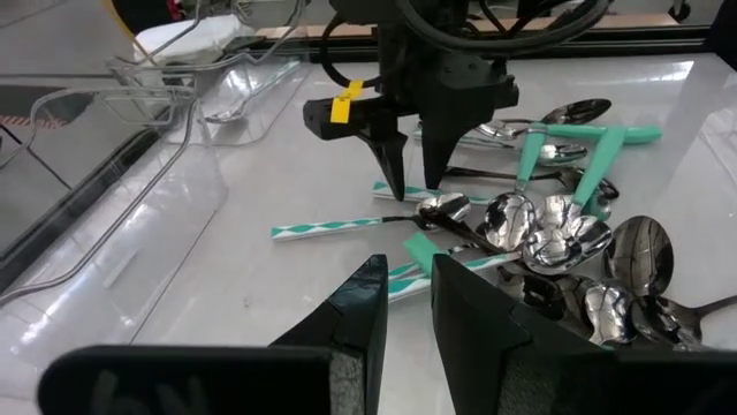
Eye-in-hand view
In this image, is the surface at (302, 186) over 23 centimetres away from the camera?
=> Yes
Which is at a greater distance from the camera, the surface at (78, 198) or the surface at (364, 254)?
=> The surface at (78, 198)
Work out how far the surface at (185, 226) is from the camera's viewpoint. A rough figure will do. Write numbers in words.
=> Thirty-six centimetres
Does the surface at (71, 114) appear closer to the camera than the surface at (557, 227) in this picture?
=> No
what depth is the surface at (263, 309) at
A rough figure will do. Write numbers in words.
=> Twenty-nine centimetres
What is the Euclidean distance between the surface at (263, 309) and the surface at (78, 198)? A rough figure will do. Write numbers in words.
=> Twenty-six centimetres
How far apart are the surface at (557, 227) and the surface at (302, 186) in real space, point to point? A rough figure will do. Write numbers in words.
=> Twenty-five centimetres
